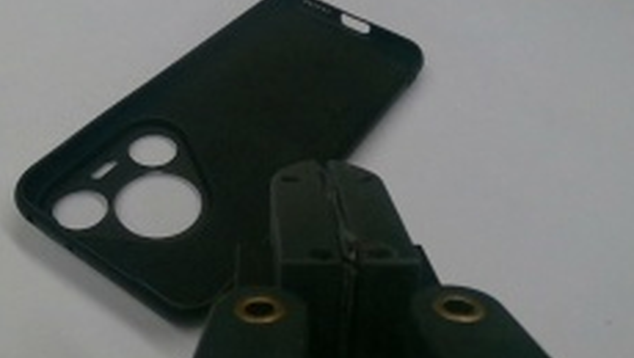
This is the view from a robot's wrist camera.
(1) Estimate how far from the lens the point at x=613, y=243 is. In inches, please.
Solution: Depth: 8.5 in.
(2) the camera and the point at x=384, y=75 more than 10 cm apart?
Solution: Yep.
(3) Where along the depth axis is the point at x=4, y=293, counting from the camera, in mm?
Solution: Somewhere near 170 mm.
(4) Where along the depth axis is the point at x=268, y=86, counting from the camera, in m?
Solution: 0.243 m from the camera.
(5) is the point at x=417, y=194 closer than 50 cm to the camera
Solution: Yep.
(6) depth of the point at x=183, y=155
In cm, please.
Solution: Approximately 21.3 cm.
